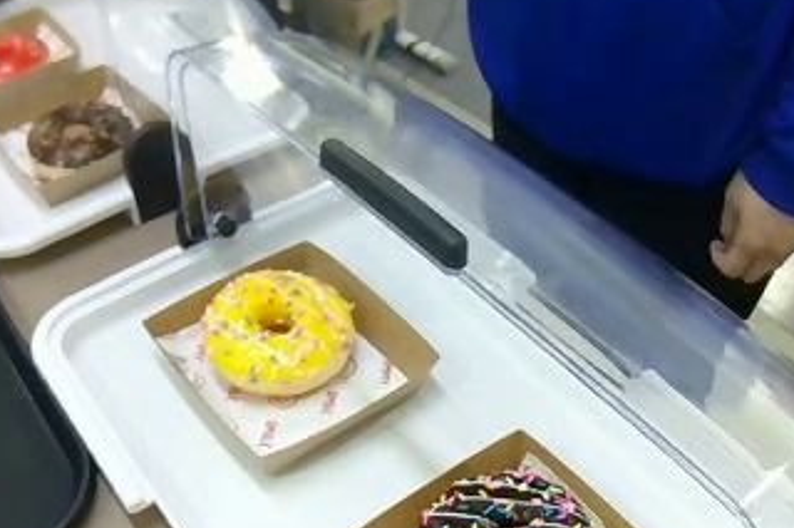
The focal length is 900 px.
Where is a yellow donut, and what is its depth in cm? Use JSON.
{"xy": [281, 328], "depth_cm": 55.7}
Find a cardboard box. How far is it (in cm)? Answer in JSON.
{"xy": [318, 420], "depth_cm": 53.3}
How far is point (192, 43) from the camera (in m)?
0.530
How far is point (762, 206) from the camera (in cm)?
63.6
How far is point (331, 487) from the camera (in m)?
0.506
